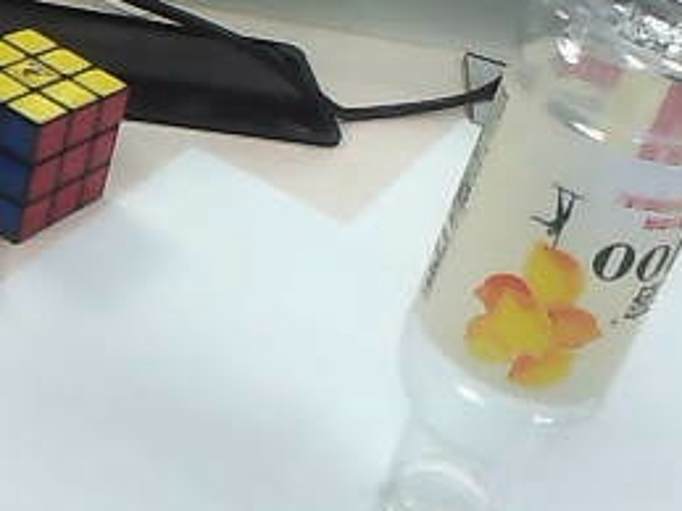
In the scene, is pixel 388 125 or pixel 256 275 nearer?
pixel 256 275

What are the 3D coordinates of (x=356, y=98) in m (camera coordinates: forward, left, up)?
(0.676, -0.009, 0.089)

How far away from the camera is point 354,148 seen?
625 millimetres

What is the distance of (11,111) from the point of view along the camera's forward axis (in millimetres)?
451

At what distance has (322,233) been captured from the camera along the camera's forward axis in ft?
1.81

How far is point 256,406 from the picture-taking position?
0.45m

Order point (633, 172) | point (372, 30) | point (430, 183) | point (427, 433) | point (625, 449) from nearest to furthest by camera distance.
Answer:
1. point (633, 172)
2. point (427, 433)
3. point (625, 449)
4. point (430, 183)
5. point (372, 30)

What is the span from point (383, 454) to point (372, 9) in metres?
0.38

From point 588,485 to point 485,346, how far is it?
0.15 metres

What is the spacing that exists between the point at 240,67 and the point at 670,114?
1.247 ft

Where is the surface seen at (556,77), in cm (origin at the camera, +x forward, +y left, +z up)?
(30.6, -5.6, 4.6)

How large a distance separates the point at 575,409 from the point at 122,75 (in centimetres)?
33.1

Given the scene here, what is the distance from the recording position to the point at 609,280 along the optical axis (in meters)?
0.32

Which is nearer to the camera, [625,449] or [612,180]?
[612,180]

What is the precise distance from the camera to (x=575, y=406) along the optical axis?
0.35 m

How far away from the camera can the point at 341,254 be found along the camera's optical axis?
543mm

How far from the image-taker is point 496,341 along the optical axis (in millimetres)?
336

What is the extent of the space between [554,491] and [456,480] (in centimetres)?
9.0

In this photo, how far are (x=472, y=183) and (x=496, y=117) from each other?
0.067ft

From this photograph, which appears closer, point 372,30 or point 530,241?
point 530,241

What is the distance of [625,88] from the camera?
29.9 cm

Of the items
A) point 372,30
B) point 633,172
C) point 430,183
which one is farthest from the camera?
point 372,30

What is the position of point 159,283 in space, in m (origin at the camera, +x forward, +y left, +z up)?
(0.485, 0.074, -0.011)
